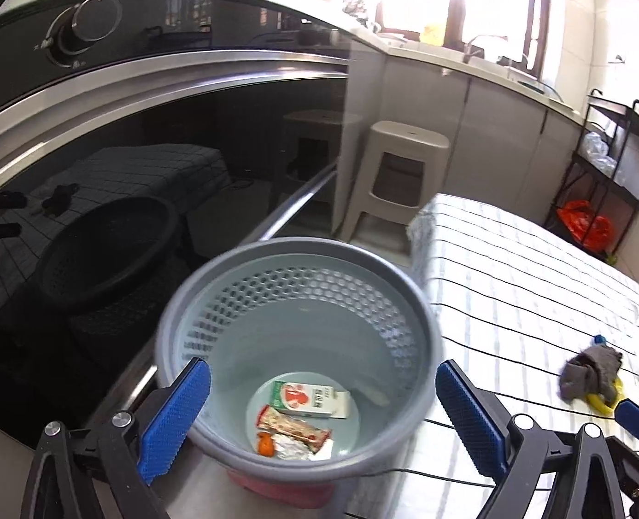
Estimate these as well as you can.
Question: Work out how far pixel (513, 280) is from the camera's viewpoint. (in centimetres)
Answer: About 34.7 cm from the camera.

Question: Work out how far pixel (130, 487) is from the camera's viewpoint. (in centimetres)
Answer: About 3.6 cm from the camera.

Question: Work out how far pixel (217, 397) is from the camera's viewpoint. (in centimetres)
Answer: About 30.2 cm from the camera.

Question: Work out how far pixel (215, 217) is from the camera's viewpoint. (in centimetres)
Answer: About 36.7 cm from the camera.

Question: Work out how far pixel (313, 441) is from the camera's viewpoint. (in centimetres)
Answer: About 35.1 cm from the camera.

Question: Work out how far pixel (535, 201) is from the camera's viewpoint. (in centimetres)
Answer: About 98.4 cm from the camera.

Question: For the log: distance between pixel (130, 487) and pixel (313, 441)? (in centimetres)
Answer: Roughly 38.4 cm in a straight line.

Question: Find the real distance, not the image one, between pixel (513, 280) and pixel (381, 250). (in centimetres)
Answer: 76.4 cm

